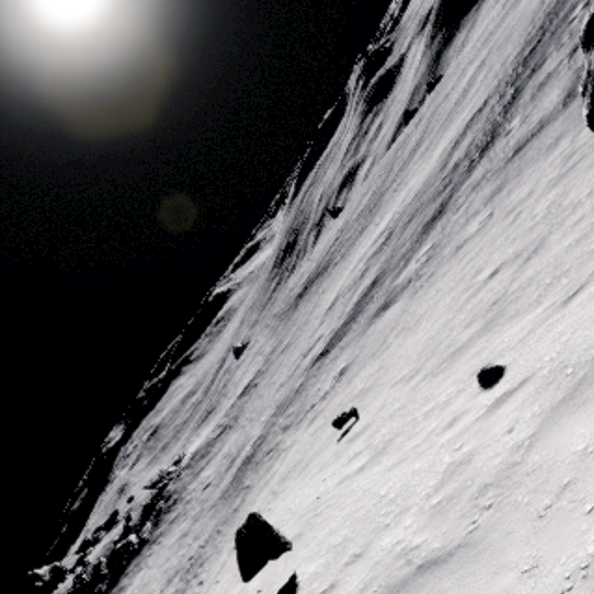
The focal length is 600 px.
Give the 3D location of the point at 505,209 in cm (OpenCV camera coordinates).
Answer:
(450, -199, 1402)

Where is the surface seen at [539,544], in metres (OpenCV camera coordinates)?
(1.26, 1.32, 3.49)

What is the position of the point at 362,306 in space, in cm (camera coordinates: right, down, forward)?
(231, 29, 2341)

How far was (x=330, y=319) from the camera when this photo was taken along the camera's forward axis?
93.6 feet

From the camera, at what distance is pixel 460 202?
61.7 feet

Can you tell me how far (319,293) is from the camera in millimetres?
38525

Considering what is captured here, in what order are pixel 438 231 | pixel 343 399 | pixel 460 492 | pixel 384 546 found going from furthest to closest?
1. pixel 438 231
2. pixel 343 399
3. pixel 384 546
4. pixel 460 492

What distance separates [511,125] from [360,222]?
2122 cm

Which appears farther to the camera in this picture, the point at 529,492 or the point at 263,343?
the point at 263,343

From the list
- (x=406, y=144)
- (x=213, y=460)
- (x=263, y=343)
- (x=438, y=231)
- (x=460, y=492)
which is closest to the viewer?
(x=460, y=492)

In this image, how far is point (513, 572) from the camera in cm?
345

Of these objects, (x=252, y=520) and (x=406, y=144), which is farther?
(x=406, y=144)

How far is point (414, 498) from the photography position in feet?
18.0

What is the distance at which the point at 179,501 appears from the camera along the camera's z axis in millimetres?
36002

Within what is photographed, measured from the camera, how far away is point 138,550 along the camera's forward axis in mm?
35990

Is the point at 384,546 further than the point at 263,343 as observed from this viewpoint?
No

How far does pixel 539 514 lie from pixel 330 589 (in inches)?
90.0

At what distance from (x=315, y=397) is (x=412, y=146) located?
895 inches

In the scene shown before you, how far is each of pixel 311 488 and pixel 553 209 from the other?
20.4 ft

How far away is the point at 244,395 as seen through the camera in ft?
138

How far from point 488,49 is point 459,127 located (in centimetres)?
776

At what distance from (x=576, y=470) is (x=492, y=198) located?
13208 millimetres

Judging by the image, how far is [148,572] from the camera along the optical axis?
98.1ft
